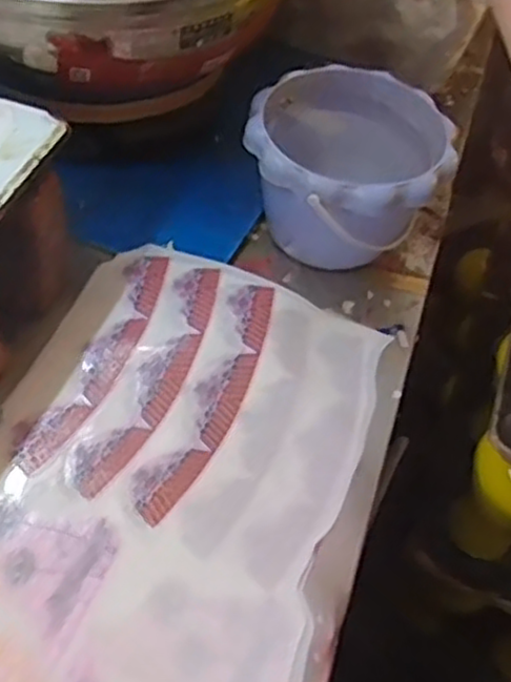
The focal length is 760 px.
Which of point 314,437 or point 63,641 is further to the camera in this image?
point 314,437

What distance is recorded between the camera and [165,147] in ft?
2.31

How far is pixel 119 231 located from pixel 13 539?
0.29 meters

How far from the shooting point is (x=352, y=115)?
2.110 ft

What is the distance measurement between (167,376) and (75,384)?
0.220 ft

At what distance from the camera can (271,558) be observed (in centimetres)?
48.0

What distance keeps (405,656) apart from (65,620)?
63.9 cm

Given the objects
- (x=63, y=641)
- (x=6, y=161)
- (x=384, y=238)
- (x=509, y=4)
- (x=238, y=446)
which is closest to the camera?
(x=509, y=4)

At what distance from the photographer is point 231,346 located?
572 mm

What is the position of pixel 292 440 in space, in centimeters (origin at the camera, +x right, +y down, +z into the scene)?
(2.6, 6.9, 53.6)

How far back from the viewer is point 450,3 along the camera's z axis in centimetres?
71.0

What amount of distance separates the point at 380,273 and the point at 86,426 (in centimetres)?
27.6

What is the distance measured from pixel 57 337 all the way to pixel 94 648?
234mm

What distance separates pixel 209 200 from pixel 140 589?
1.163 ft

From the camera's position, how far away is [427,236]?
0.68 meters

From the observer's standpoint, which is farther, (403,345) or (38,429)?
(403,345)

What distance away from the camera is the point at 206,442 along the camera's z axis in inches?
20.84

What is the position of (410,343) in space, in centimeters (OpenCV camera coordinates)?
(12.2, 0.1, 60.9)

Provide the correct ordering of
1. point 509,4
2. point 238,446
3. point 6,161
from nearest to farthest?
1. point 509,4
2. point 6,161
3. point 238,446

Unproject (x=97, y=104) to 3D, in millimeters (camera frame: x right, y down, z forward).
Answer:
(-126, -188, 592)

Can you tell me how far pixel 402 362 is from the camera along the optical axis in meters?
0.60

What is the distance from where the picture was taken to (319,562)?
0.48m

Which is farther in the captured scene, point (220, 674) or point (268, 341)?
point (268, 341)
